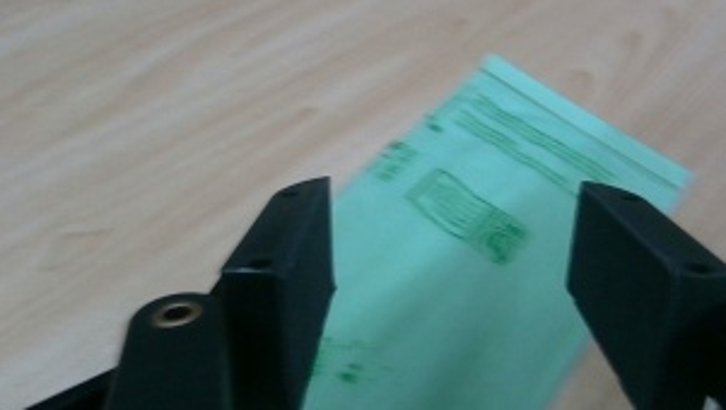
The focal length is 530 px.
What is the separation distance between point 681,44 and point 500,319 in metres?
0.192

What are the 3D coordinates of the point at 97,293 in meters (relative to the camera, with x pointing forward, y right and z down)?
(0.175, -0.085, 0.028)

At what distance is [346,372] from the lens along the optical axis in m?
0.161

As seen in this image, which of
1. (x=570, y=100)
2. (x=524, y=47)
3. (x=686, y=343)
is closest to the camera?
(x=686, y=343)

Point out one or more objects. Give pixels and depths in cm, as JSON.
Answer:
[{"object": "green bag", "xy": [461, 278], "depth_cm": 18.0}]

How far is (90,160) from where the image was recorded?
20.5cm

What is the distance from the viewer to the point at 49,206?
193mm

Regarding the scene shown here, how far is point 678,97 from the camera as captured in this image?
23.6cm

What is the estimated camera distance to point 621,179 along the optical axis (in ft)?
0.679

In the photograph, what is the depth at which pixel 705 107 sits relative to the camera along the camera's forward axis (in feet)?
0.764

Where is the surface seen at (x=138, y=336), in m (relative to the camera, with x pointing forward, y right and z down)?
(0.068, -0.028, 0.017)

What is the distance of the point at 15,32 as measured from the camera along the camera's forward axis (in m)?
0.246

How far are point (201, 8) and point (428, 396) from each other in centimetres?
20.9

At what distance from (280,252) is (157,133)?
0.155 m

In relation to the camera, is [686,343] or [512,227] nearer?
[686,343]

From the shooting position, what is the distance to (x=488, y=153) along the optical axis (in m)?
0.212

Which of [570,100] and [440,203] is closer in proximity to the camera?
[440,203]

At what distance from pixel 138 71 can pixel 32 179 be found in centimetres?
6.4
